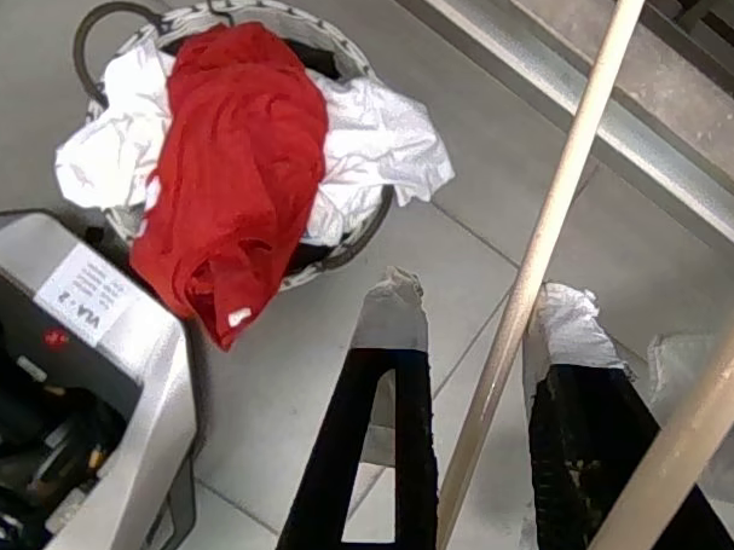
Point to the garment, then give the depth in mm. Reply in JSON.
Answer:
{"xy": [232, 171], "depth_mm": 984}

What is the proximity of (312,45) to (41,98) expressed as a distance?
0.55 metres

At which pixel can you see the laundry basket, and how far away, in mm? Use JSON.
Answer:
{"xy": [200, 13], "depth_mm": 1050}

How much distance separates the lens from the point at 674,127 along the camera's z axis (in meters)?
1.15

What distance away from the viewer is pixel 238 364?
1.36 metres

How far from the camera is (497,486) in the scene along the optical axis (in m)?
1.40

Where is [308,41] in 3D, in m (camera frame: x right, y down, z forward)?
(-0.073, -0.306, 1.077)

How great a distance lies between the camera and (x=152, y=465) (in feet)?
3.53

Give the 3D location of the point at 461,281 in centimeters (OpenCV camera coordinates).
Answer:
(17.3, 1.3, 141.4)

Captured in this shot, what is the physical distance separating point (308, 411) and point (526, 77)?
2.225ft

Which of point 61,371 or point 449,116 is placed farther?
point 449,116

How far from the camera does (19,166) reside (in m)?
1.36

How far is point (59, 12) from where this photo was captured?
1377mm

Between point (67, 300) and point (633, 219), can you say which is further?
point (633, 219)

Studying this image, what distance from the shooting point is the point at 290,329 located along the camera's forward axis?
1.38 meters

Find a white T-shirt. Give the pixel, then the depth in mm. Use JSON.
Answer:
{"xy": [381, 145], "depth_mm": 1023}

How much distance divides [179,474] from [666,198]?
943 millimetres

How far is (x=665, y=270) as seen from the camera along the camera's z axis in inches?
56.45

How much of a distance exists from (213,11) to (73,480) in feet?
2.26
